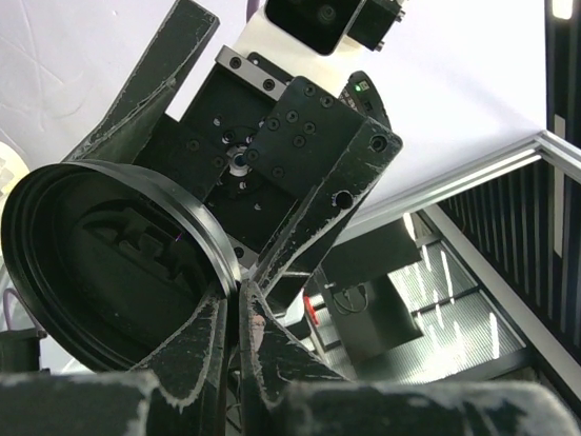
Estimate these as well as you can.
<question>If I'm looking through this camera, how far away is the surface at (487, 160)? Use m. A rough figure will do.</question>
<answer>It's about 0.84 m away.</answer>
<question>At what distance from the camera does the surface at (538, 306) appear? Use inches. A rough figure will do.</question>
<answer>Close to 154 in.</answer>
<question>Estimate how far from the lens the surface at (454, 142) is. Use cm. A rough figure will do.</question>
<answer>Looks like 81 cm.</answer>
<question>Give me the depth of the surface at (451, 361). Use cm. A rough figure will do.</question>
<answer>The camera is 404 cm from the surface at (451, 361).</answer>
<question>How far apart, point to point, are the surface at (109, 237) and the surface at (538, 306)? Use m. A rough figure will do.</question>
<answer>It's about 4.34 m.</answer>
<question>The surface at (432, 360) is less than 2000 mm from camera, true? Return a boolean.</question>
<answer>False</answer>
